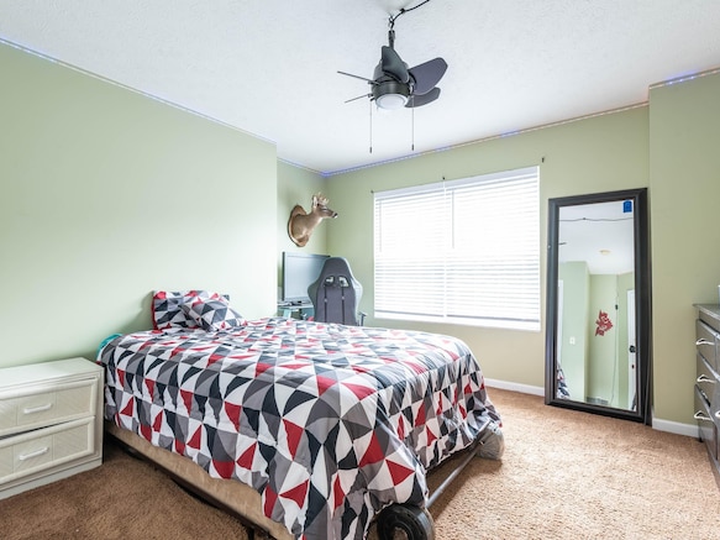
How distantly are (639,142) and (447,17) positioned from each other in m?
2.21

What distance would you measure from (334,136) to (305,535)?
3.53 metres

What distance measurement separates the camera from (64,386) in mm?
2041

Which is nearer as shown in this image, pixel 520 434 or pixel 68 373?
pixel 68 373

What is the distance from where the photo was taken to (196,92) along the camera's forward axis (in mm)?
2920

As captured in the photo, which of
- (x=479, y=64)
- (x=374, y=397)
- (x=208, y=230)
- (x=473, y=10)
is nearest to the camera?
(x=374, y=397)

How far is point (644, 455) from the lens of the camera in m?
2.46

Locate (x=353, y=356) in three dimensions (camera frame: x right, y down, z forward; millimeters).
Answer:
(-37, 465, 1956)

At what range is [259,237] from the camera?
3890 mm

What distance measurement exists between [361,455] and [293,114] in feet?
9.80

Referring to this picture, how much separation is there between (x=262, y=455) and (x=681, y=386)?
3128 mm

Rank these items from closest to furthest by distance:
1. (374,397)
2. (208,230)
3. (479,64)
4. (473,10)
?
1. (374,397)
2. (473,10)
3. (479,64)
4. (208,230)

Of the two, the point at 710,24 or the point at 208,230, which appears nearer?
the point at 710,24

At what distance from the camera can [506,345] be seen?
3.83 meters

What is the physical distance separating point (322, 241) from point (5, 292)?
3496mm

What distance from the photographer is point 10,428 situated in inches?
72.8

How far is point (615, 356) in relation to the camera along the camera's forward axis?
126 inches

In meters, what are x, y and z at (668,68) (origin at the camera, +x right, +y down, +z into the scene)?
(2.21, -1.44, 2.70)

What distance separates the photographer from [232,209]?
3.61 m

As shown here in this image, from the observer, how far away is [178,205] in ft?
10.3

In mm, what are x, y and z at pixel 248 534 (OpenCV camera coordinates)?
(-502, 1186, 1612)

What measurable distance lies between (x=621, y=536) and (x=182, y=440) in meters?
2.09

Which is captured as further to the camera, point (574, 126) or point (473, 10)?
point (574, 126)
